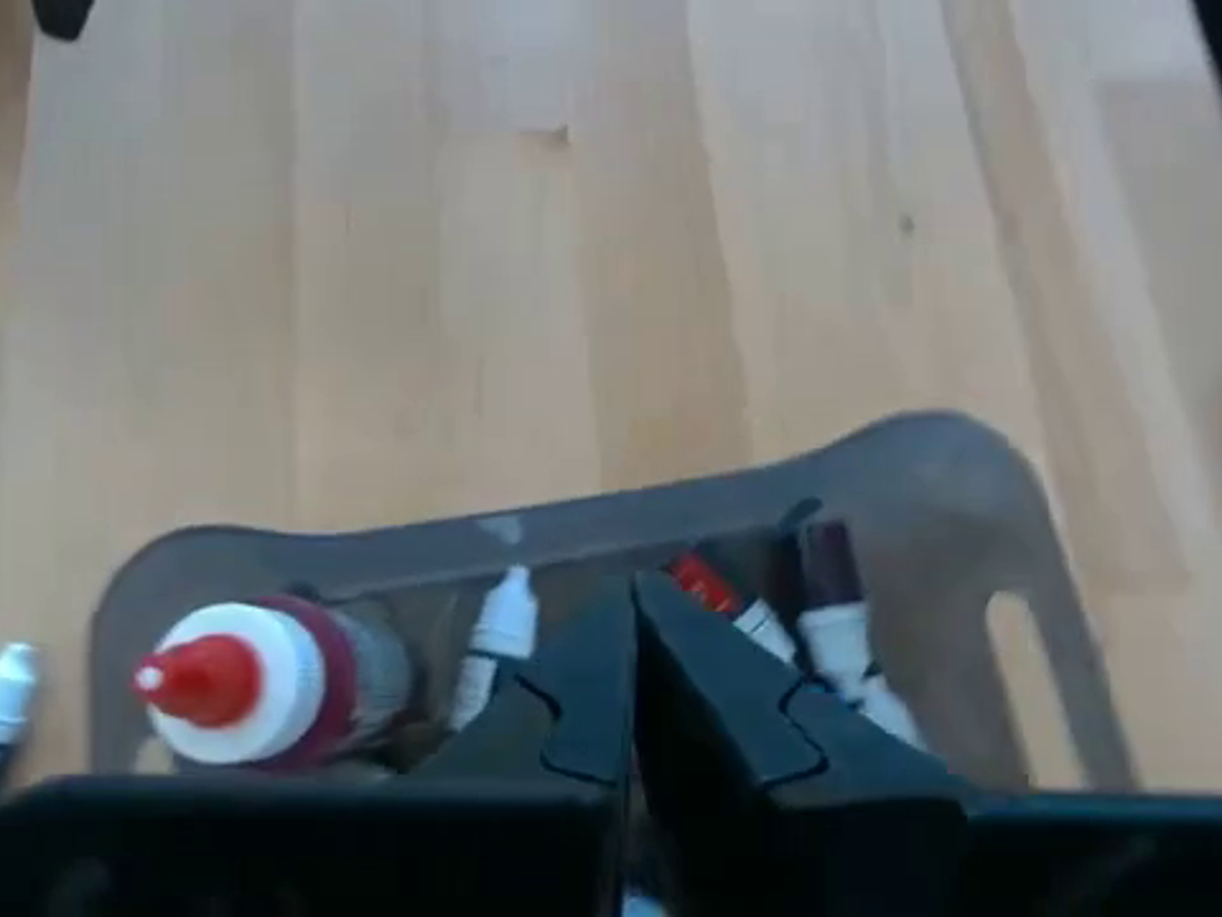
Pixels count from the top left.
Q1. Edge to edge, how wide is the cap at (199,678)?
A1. 0.019 metres

